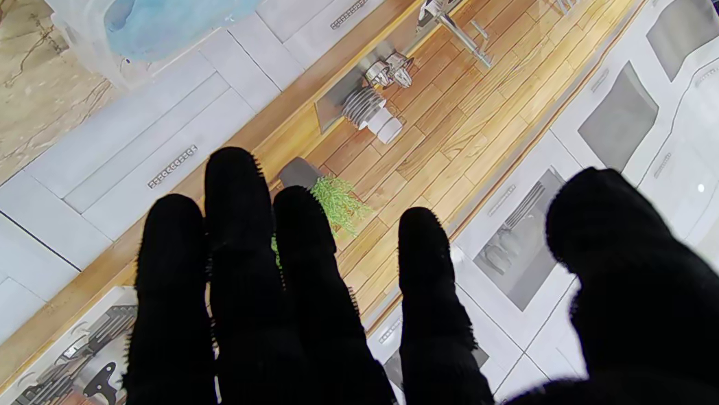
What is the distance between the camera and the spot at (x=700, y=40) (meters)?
0.855
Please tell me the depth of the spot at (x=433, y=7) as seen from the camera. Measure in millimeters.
636
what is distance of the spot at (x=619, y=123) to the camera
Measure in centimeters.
73.0
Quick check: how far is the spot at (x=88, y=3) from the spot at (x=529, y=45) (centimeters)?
68.9
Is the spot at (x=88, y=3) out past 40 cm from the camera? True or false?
false
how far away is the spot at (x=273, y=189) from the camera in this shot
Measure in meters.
0.527
